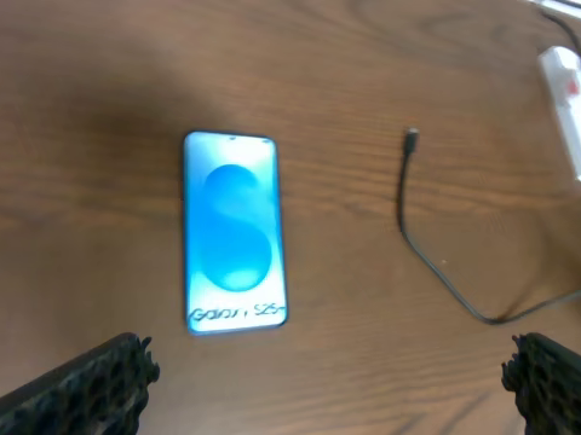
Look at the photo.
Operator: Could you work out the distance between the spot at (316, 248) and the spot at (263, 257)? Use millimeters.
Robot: Roughly 52 millimeters.
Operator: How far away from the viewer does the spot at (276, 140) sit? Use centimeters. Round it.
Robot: Roughly 35 centimeters.
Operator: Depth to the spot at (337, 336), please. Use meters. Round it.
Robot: Roughly 0.32 meters.
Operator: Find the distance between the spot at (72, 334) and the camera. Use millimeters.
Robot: Roughly 258 millimeters.
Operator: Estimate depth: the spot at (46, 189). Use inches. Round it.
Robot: Roughly 11 inches.
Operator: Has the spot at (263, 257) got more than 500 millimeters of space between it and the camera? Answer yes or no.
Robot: No.
